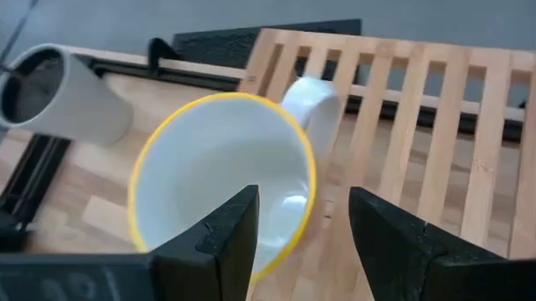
- how far left-right is the mug near (85, 115) relative to the hand
A: 0.302 m right
B: 0.302 m left
- B
- What's the approach distance from the fingertips to the mug near (85, 115)?
A: 0.154 m
B: 0.321 m
- B
